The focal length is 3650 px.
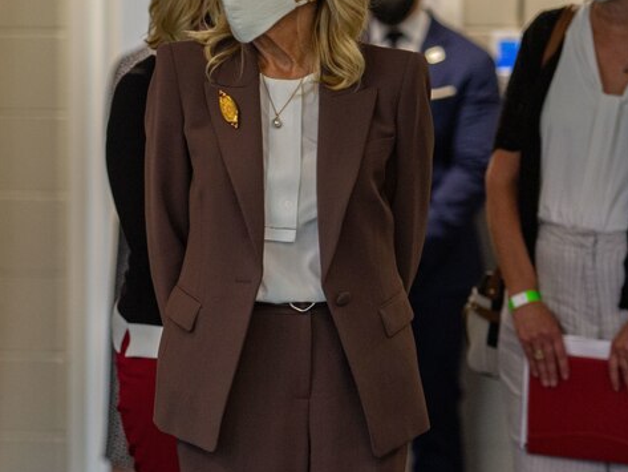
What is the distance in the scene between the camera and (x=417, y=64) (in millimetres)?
5177

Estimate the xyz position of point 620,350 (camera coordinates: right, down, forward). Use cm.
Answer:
(52, 19, 619)

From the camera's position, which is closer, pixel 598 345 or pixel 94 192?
pixel 598 345

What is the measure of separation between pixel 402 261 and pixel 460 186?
353 centimetres

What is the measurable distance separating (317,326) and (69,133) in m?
4.44

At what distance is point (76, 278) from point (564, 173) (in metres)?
3.30

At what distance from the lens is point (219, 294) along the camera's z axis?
16.4ft

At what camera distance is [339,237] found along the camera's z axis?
4996 millimetres

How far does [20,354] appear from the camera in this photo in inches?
375

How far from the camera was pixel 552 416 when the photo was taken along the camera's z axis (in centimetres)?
632

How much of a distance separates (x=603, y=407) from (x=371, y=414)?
133cm

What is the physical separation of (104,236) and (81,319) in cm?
22

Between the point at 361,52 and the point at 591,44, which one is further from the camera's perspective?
the point at 591,44

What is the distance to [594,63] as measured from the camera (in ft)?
20.7

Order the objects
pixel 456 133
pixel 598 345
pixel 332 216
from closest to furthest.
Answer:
pixel 332 216
pixel 598 345
pixel 456 133

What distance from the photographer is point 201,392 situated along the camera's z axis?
197 inches

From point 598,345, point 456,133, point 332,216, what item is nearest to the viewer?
point 332,216

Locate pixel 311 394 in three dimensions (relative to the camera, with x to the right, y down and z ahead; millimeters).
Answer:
(-4, 216, 4991)

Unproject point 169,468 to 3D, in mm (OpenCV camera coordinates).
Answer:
(-228, 366, 5743)

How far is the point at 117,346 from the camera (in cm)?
601

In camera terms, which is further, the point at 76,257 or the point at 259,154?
the point at 76,257

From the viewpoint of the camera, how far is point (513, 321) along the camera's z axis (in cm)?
644

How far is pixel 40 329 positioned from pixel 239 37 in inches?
176
